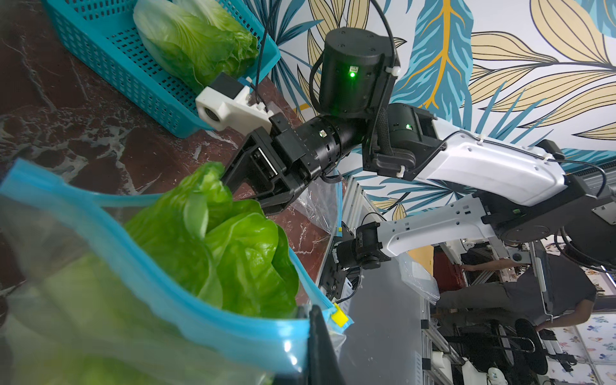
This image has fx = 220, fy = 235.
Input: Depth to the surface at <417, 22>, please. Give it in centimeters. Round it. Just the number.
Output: 50
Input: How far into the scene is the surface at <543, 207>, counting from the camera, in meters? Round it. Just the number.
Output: 0.28
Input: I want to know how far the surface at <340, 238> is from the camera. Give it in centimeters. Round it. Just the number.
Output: 61
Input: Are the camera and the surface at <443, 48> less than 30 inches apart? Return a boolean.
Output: True
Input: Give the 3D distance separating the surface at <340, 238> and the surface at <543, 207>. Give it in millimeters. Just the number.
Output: 407
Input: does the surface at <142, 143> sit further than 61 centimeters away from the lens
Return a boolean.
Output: False
